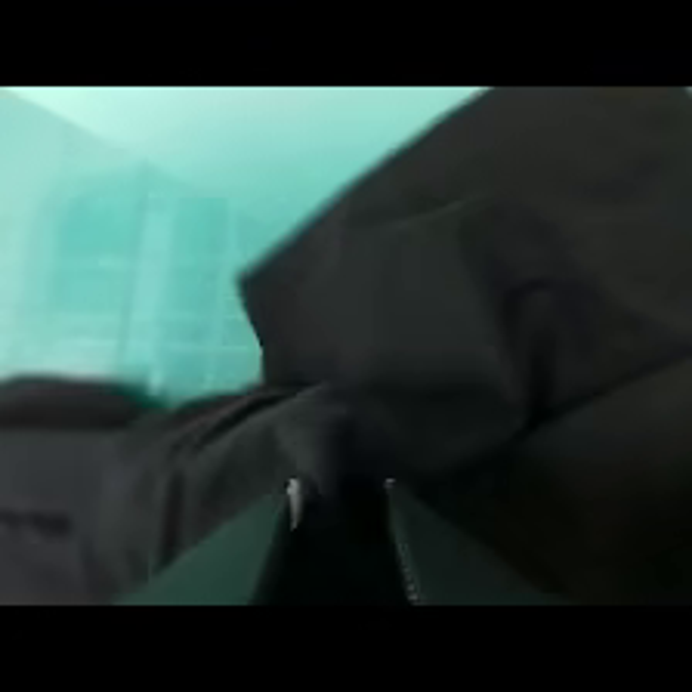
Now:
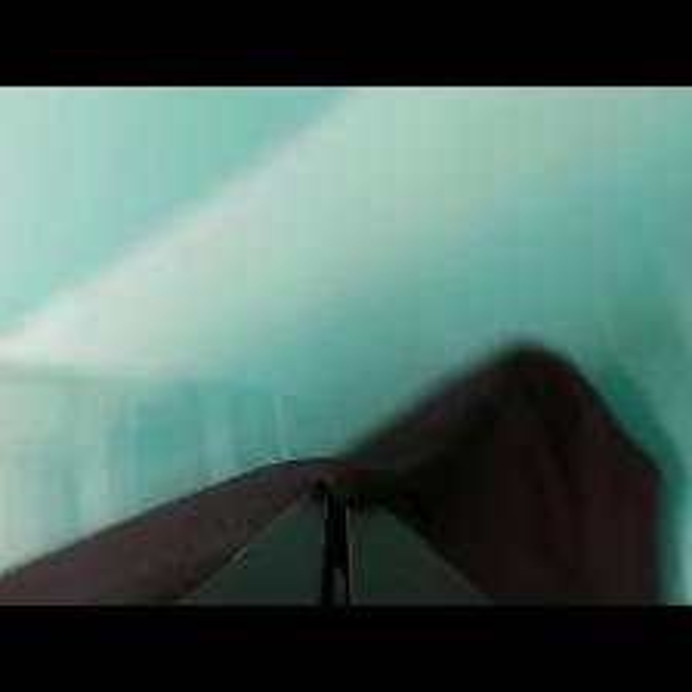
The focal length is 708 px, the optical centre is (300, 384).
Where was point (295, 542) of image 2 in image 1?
on the gripper
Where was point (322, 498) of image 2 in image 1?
on the gripper
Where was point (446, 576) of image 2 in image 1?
on the gripper
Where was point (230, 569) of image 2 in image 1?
on the gripper
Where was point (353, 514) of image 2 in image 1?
on the gripper
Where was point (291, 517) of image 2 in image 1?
on the gripper
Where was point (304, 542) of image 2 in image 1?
on the gripper
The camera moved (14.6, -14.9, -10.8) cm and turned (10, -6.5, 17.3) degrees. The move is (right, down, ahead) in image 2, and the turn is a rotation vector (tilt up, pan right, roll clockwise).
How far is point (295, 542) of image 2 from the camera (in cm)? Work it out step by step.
In image 1: it moves with the camera, so can't triangulate
Depth ≈ 15.2 cm
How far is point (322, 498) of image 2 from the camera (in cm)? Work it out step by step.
In image 1: it moves with the camera, so can't triangulate
Depth ≈ 17.9 cm
